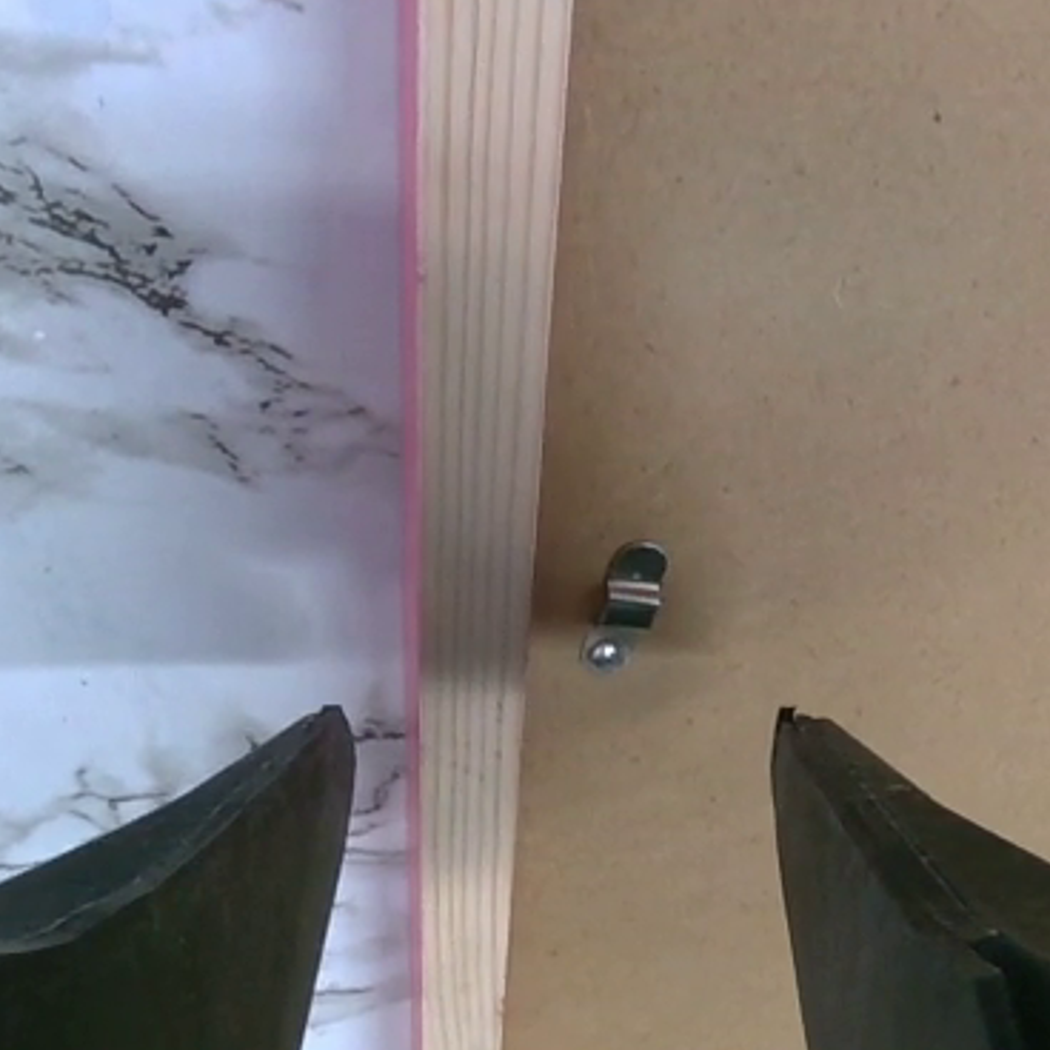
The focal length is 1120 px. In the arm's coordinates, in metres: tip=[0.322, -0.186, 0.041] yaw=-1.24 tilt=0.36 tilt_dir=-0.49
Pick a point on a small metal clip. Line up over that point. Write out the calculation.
Small metal clip: at (640, 563)
Spot straight below the gripper: (542, 665)
Offset right in the picture ~ 0.014 m
Offset up in the picture ~ 0.016 m
Picture right, in the arm's axes = (cos(yaw), sin(yaw)) = (cos(-1.24), sin(-1.24)) = (0.325, -0.946)
Picture up, in the arm's axes = (-sin(yaw), cos(yaw)) = (0.946, 0.325)
Move = offset right * picture right + offset up * picture up = 0.014 * (0.325, -0.946) + 0.016 * (0.946, 0.325) = (0.020, -0.008) m
Target = tip + move = (0.322, -0.186) + (0.020, -0.008) = (0.342, -0.194) m
Distance to move = sqrt(0.020**2 + (-0.008)**2) = 0.022 m
Lined up already (within 0.02 m)? 0.022 >= 0.02, so no
